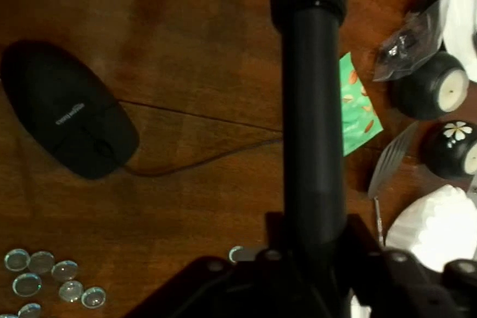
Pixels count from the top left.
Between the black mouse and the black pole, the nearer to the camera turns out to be the black pole.
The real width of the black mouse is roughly 6 cm.
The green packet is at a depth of 39 cm.
